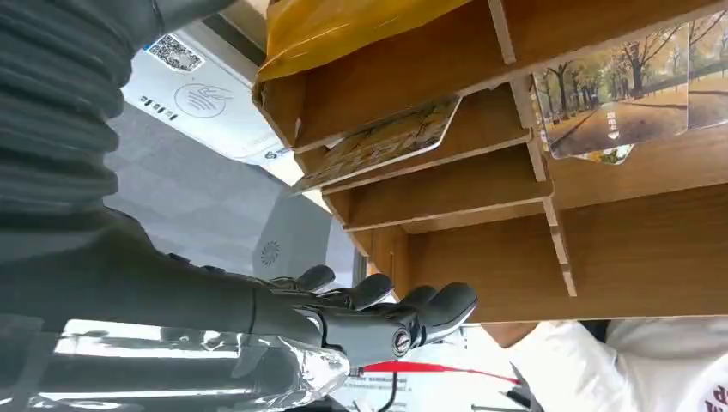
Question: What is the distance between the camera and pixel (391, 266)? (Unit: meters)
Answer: 0.239 m.

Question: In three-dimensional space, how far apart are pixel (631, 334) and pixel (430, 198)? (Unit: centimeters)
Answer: 65.6 cm.

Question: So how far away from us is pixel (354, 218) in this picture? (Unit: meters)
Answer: 0.208 m.

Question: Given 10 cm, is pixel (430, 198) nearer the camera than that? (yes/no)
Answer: No.

